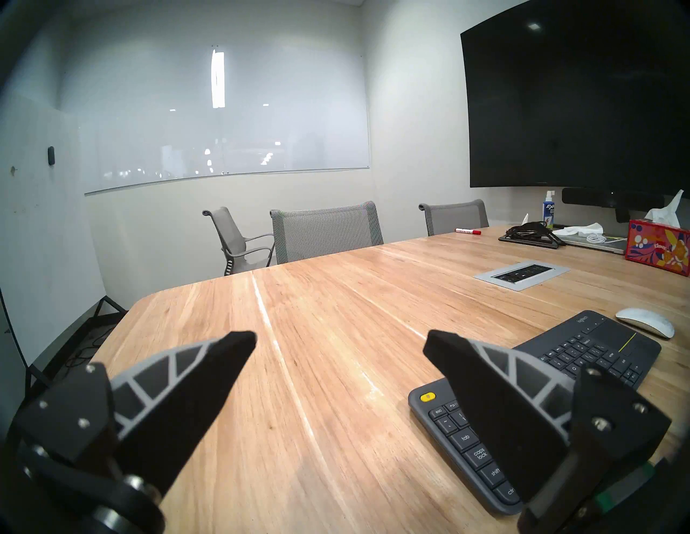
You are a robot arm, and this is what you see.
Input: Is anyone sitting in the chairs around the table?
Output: No, the chairs are empty.
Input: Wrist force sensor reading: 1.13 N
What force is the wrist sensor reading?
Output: 1.13 N
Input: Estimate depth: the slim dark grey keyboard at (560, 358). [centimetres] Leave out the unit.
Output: 26.1
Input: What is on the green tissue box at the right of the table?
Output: The tissue box is red, with a colorful pattern.
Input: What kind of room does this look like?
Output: A meeting room.
